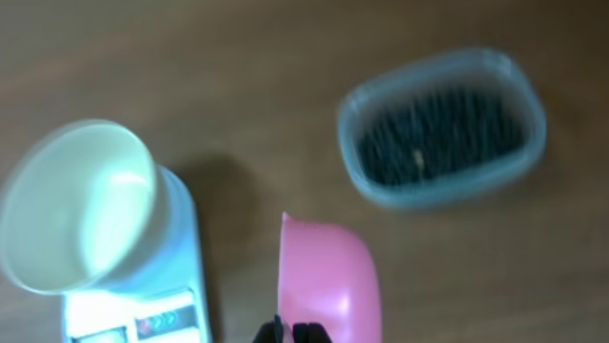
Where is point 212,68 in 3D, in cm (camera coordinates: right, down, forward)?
(-11.8, -13.1, 55.1)

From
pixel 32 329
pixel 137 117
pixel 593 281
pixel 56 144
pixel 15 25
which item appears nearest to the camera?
pixel 593 281

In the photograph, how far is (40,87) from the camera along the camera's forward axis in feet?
2.040

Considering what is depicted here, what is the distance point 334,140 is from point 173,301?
9.11 inches

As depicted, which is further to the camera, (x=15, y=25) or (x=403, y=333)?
(x=15, y=25)

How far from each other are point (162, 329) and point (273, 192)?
17.3 centimetres

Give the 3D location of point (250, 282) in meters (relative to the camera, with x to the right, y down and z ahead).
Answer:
(-0.054, 0.110, 0.422)

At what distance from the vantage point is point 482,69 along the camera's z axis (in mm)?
383

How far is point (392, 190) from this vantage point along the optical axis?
34.8cm

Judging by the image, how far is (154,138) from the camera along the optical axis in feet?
1.731

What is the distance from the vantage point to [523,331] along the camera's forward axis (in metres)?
0.350

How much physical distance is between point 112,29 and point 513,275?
600 millimetres

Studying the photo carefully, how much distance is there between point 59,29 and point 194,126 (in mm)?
279

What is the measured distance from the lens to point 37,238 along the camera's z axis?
0.418 m

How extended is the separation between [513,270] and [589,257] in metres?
0.060

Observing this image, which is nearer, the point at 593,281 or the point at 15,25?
the point at 593,281

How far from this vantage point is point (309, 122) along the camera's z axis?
1.583ft

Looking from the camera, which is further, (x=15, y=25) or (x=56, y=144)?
(x=15, y=25)

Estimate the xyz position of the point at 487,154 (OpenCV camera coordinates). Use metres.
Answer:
(0.151, -0.014, 0.361)

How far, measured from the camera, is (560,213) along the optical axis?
38.1cm

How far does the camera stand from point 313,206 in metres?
0.440

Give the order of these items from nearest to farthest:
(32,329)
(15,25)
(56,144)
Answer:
(56,144), (32,329), (15,25)

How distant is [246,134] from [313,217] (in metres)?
0.131
